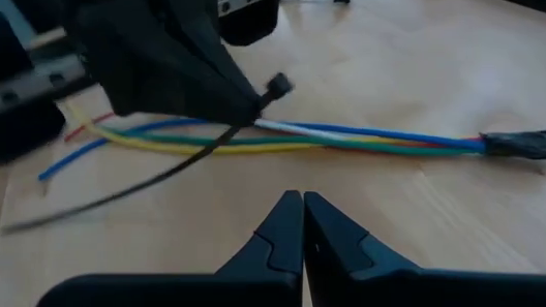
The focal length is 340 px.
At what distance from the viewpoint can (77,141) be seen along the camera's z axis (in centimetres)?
33.4

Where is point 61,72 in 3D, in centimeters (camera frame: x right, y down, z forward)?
(-10.1, -3.9, 15.7)

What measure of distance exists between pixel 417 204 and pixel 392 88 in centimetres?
11.5

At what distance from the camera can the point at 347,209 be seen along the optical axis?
0.218 m

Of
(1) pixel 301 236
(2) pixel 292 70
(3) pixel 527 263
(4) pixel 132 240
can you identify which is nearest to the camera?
(1) pixel 301 236

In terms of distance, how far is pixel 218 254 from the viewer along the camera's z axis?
21.5cm

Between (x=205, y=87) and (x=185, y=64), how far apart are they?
0.050ft

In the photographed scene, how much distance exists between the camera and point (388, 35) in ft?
1.135

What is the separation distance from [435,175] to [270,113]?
141 millimetres

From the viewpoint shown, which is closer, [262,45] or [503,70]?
[503,70]

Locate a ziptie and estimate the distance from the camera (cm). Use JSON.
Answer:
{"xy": [132, 191], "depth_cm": 26.8}

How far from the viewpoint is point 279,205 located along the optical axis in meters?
0.093

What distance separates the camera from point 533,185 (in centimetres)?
20.3

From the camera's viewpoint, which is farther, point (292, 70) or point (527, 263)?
point (292, 70)

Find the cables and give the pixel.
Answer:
(345, 141)

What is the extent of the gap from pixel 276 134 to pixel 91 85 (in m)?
0.142

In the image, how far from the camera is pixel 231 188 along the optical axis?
0.251 m

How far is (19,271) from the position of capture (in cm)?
23.7

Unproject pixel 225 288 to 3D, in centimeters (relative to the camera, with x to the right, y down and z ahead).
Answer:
(-0.5, 1.4, 3.5)
